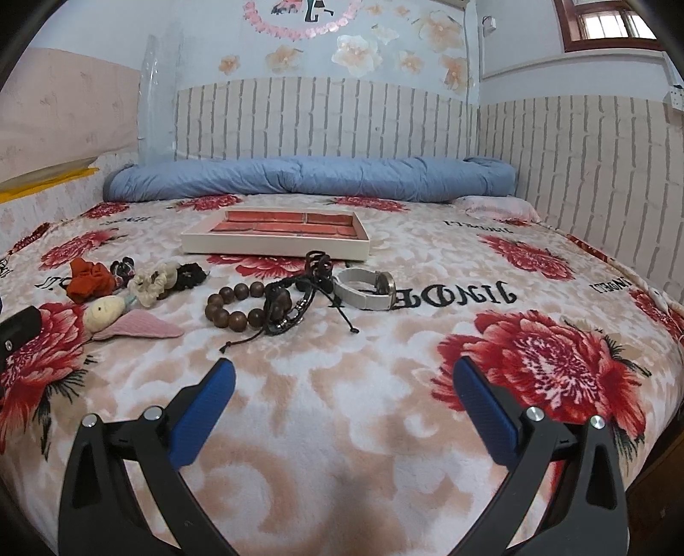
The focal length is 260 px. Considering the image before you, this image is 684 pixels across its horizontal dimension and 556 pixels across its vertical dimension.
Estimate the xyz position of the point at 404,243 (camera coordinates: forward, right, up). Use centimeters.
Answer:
(51.9, 12.4, 7.5)

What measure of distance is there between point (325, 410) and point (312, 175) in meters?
0.967

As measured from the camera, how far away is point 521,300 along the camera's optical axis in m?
0.328

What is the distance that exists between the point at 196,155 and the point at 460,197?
1.421m

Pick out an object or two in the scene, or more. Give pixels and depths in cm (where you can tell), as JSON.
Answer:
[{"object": "cream scrunchie", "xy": [151, 282], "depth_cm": 28.0}, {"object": "shallow white tray", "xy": [273, 247], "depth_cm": 41.7}, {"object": "floral fleece blanket", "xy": [343, 428], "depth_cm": 15.0}, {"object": "rolled blue quilt", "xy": [308, 180], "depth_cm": 98.1}, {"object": "pink wing", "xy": [144, 325], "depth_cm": 20.7}, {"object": "brown bead bracelet", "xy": [239, 304]}]

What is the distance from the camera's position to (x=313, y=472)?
0.118 metres

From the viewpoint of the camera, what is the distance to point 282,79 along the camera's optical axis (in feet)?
3.630

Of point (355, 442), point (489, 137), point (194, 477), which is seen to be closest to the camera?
point (194, 477)

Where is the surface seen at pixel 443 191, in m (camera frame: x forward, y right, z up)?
(1.015, 0.423, 0.376)

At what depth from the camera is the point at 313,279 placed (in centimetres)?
32.5

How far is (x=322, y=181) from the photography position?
98.7cm

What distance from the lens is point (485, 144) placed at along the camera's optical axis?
49.63 inches

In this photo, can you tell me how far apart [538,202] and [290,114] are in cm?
133.6

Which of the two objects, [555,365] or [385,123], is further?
[385,123]

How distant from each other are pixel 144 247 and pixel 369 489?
533 millimetres

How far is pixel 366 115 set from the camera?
49.45 inches

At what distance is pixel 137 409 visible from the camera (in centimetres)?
12.9

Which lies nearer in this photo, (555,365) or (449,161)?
(555,365)
